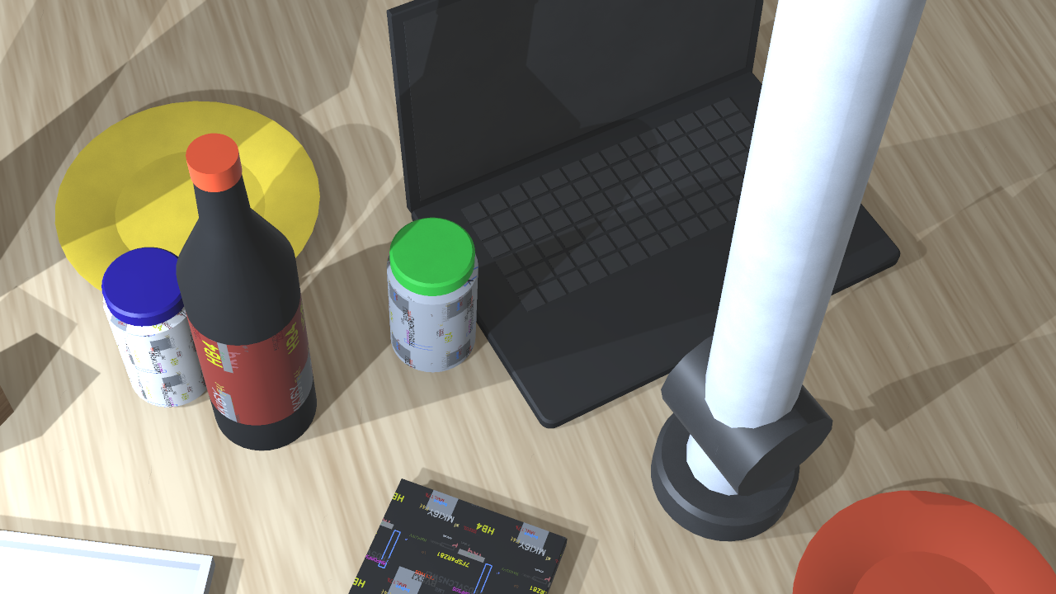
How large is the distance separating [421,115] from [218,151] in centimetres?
28.9

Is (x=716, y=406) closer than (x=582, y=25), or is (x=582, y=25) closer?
(x=716, y=406)

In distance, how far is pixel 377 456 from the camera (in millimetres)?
1063

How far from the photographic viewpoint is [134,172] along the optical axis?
1.19 m

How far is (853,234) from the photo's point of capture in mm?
1180

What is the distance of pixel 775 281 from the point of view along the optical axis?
779mm

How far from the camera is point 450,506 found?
1.03 m

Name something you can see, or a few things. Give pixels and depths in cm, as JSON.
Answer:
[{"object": "jar", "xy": [432, 294], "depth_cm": 101.0}, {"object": "bottle", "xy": [244, 307], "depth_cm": 90.3}]

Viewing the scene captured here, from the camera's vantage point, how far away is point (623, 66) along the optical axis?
46.34 inches

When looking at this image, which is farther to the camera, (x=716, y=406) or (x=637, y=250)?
(x=637, y=250)

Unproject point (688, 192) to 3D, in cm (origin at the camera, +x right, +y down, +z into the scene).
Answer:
(13.3, -8.6, 119.4)

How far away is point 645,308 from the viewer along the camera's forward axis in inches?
44.53

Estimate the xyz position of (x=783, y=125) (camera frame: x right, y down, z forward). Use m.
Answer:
(0.119, -0.080, 0.674)

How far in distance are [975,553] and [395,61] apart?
1.797 ft

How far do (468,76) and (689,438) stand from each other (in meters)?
0.32

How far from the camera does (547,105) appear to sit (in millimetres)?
1163

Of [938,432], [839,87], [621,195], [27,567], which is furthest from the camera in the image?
[621,195]

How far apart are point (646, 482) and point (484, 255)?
227 mm
